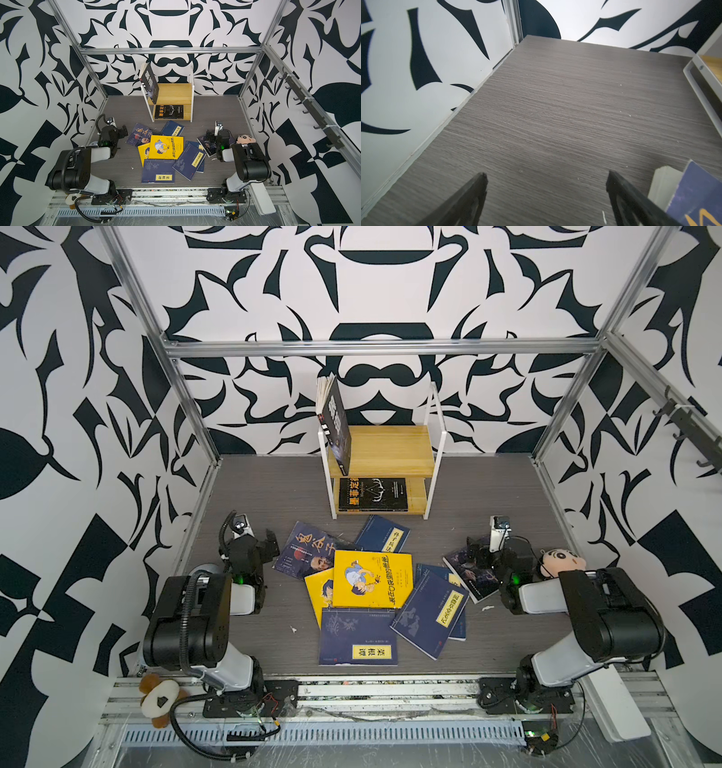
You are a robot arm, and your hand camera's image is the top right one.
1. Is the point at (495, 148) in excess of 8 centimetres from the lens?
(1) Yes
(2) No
1
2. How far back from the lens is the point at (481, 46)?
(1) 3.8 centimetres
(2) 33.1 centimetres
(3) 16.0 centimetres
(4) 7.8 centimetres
2
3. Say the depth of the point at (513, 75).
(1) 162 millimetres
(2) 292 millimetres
2
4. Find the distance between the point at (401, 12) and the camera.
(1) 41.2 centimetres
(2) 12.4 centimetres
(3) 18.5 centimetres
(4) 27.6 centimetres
3
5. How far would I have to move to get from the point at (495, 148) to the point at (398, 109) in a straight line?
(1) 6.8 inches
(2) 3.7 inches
1
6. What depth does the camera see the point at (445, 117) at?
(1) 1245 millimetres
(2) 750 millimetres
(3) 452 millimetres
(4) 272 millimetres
4
